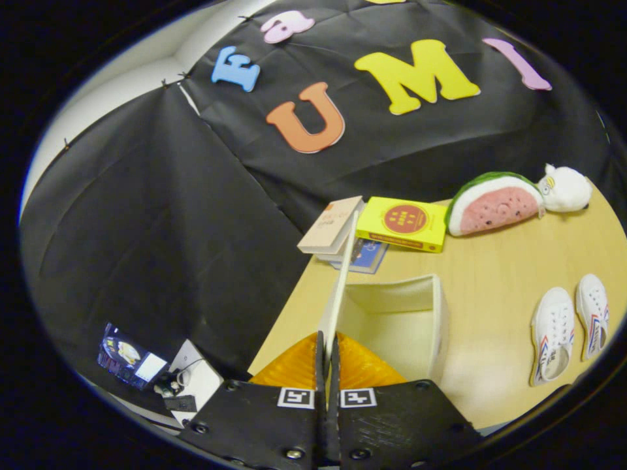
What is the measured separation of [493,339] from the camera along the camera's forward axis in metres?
0.24

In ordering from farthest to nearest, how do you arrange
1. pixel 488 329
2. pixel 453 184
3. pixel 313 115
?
pixel 313 115
pixel 453 184
pixel 488 329

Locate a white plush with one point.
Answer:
(564, 188)

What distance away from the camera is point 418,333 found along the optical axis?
1.163 ft

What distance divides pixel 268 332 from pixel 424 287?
3.271 feet

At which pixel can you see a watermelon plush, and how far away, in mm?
[492,203], 386 mm

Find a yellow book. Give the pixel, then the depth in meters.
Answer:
(404, 223), 0.574 meters

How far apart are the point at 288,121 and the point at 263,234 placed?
0.65 meters

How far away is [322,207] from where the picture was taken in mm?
1067

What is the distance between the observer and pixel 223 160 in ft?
3.14

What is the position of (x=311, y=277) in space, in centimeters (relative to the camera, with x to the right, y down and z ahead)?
(-1.0, 18.2, 77.0)

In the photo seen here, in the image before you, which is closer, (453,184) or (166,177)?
(453,184)

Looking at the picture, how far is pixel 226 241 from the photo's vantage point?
38.25 inches

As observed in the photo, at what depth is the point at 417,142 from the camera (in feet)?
2.07

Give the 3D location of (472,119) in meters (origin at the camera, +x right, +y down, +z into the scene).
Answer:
(0.526, -0.465, 0.449)

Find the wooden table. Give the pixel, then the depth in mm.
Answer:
(498,261), 357 mm

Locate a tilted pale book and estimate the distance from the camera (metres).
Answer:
(328, 226), 0.730 metres

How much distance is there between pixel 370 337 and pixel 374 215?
0.42 metres

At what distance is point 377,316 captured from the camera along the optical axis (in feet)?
1.45

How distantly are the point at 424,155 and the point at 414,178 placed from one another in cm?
11.9

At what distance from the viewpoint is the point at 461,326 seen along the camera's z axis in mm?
311

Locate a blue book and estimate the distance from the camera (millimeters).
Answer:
[367,255], 633 millimeters

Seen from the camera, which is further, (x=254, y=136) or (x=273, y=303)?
(x=273, y=303)
